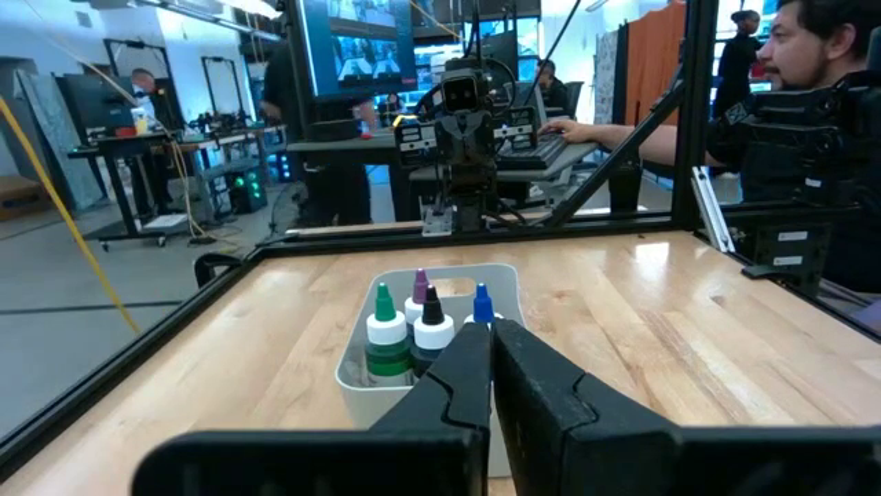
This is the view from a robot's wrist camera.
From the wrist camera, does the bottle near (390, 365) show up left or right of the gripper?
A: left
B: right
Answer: A
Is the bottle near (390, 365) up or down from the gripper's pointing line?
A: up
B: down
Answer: B
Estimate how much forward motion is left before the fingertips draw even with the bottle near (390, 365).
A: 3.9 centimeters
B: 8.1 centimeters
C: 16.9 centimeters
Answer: C
